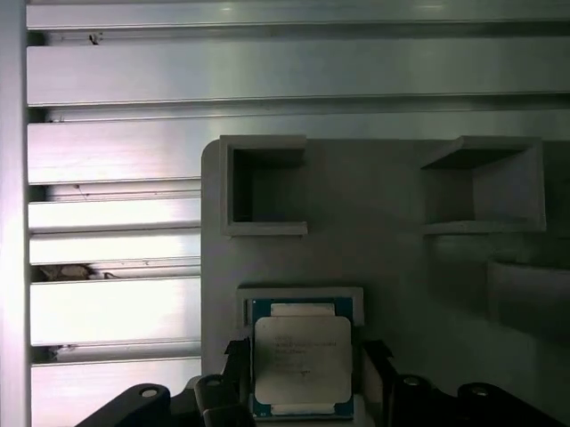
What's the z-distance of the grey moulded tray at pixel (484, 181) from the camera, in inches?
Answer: 6.5 inches
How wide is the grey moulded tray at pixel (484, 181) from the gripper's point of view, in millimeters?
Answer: 50 millimeters
